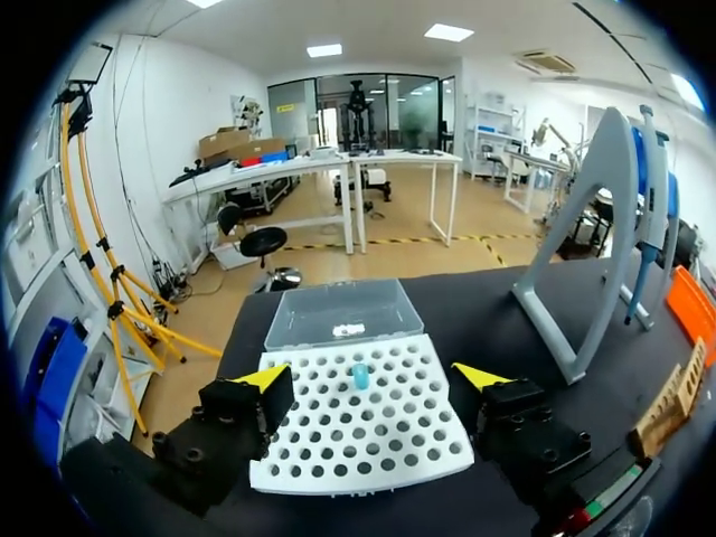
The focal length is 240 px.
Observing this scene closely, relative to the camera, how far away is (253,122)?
3.29 meters

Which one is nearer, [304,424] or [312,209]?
[304,424]

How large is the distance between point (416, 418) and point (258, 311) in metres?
0.25

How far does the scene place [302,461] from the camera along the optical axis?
99 mm

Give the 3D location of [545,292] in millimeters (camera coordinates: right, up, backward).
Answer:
(270, -19, -294)

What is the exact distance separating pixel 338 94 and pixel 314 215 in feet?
12.26

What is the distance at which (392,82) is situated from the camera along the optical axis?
3962 mm

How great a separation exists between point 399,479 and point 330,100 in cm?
588.2

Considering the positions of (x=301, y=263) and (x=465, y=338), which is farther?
(x=301, y=263)

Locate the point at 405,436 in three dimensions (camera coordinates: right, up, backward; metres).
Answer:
(0.020, -0.090, -0.114)

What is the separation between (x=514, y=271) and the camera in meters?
0.34

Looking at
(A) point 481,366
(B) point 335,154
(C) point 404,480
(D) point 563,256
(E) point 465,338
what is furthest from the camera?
(D) point 563,256

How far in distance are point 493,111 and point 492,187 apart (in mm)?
1602

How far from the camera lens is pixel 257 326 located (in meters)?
0.27

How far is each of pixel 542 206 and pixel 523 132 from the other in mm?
1931

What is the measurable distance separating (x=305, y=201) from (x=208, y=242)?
150.0 cm

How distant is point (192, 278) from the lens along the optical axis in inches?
66.57

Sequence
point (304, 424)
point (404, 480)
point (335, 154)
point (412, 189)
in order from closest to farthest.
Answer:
point (404, 480), point (304, 424), point (335, 154), point (412, 189)

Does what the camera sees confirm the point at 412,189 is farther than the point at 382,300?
Yes

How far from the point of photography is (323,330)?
0.24 m

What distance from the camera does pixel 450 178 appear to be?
378.4cm

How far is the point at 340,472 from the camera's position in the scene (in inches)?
3.95

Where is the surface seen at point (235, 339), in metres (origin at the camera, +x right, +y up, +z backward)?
(-0.165, -0.073, -0.253)
